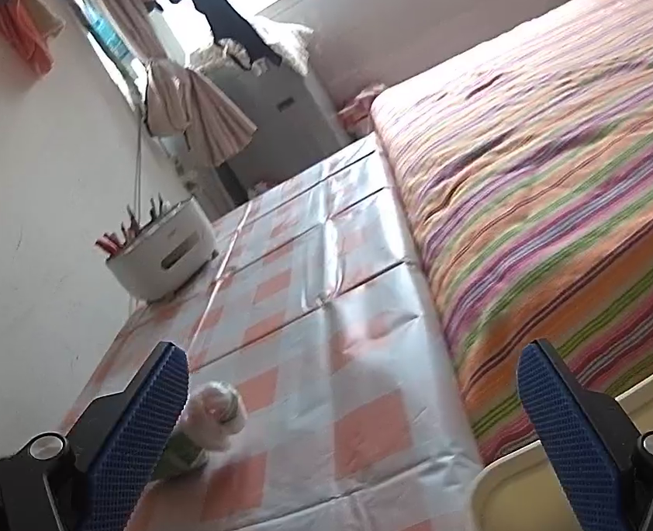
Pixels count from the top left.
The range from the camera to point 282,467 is 31.7 cm.
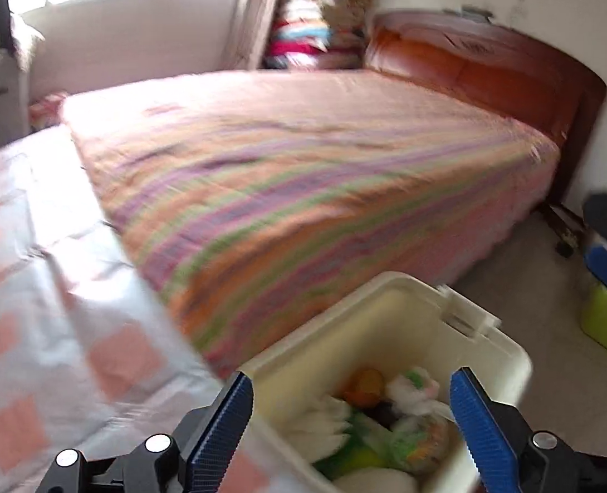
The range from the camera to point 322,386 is 31.0 cm.
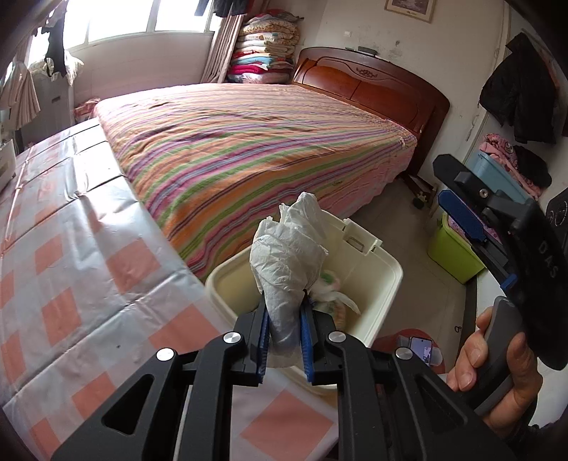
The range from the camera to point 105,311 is 15.2 cm.
